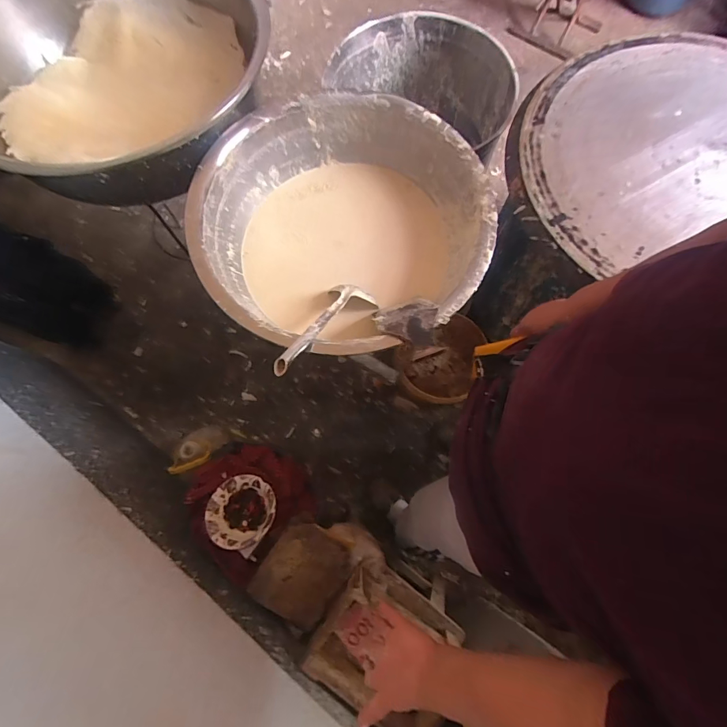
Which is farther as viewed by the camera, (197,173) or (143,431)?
(143,431)

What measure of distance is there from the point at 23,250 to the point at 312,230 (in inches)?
30.09

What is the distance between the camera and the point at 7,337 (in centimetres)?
118.7

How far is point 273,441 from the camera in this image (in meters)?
1.280

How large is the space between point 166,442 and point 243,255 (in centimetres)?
73.4

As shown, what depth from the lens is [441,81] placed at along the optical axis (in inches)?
50.13

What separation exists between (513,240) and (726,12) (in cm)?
212.2

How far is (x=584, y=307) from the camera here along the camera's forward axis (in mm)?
511

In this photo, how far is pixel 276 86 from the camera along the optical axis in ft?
5.833

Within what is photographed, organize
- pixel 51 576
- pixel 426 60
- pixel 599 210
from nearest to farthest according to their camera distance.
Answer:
pixel 51 576 < pixel 599 210 < pixel 426 60

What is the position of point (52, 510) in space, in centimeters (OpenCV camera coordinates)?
(-47.5, 22.4, 60.6)

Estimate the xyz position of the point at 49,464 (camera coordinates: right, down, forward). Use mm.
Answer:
(-564, 181, 714)

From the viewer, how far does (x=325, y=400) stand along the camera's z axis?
1305 mm

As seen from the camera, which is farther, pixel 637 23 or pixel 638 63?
pixel 637 23

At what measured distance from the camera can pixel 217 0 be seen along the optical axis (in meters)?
0.960

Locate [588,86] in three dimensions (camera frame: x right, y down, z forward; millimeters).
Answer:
(429, -528, 756)

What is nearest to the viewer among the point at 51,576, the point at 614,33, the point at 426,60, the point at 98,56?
the point at 51,576

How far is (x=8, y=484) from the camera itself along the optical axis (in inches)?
23.19

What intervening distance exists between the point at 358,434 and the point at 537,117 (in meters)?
0.945

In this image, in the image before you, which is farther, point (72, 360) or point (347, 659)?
point (72, 360)

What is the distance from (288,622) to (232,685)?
0.739 feet

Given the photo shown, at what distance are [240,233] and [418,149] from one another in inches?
16.18

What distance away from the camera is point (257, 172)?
851mm
